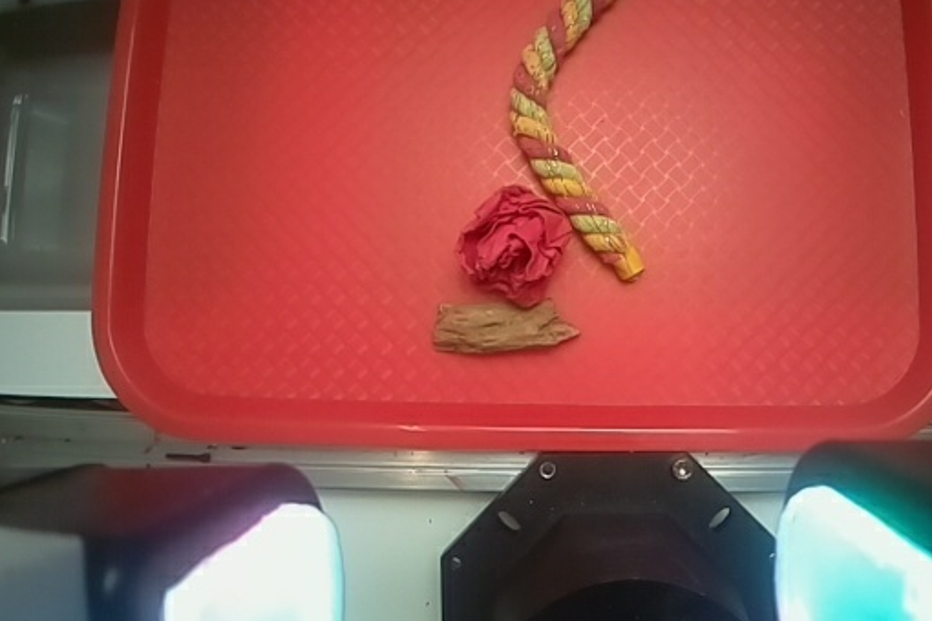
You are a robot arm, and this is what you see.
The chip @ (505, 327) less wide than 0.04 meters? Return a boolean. true
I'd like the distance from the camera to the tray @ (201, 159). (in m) About 0.290 meters from the camera.
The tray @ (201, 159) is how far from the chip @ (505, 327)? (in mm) Just about 173 millimeters.
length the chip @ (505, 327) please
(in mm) It comes to about 62 millimeters.
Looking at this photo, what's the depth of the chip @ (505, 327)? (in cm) The depth is 26.8 centimeters.
